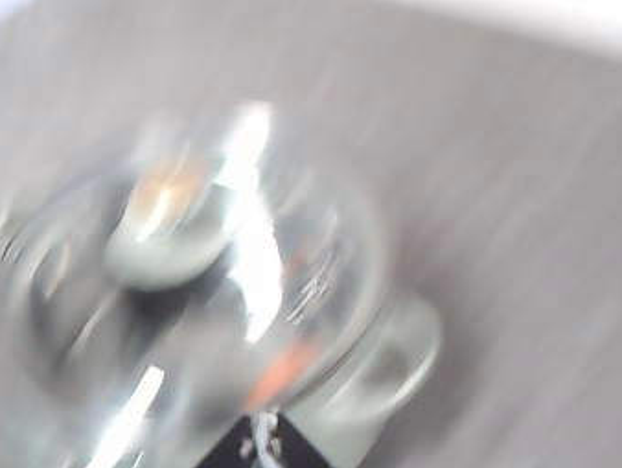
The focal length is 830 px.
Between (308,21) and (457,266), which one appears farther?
(308,21)

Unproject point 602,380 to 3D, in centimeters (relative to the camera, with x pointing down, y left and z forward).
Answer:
(10.1, -20.0, 58.1)

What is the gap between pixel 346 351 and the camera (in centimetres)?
44.1

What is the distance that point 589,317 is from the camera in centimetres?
62.1

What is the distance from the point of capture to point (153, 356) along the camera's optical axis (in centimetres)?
57.9

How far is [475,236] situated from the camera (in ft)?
2.26

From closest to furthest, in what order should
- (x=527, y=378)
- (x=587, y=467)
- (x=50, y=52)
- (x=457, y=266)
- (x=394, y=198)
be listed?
(x=587, y=467)
(x=527, y=378)
(x=457, y=266)
(x=394, y=198)
(x=50, y=52)

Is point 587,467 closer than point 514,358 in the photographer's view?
Yes

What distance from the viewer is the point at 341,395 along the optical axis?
44.1 centimetres

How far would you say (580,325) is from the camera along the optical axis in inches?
24.29

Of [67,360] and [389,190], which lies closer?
[67,360]

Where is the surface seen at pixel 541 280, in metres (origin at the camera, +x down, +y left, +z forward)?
(0.037, -0.177, 0.649)

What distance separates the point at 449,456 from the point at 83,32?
65.8cm

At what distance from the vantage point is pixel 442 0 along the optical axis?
2.996ft

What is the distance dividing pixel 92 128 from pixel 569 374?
19.89 inches

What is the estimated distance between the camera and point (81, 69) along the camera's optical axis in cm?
90.0

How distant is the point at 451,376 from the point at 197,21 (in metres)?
0.55

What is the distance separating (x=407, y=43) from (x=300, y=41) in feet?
0.37

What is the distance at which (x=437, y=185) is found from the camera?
2.409ft

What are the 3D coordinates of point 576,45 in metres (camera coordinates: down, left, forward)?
(-0.188, -0.265, 0.862)

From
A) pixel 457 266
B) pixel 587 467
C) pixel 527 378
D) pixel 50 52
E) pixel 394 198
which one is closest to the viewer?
pixel 587 467

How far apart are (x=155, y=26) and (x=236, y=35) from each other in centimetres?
9.9

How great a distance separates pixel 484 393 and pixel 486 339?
48mm
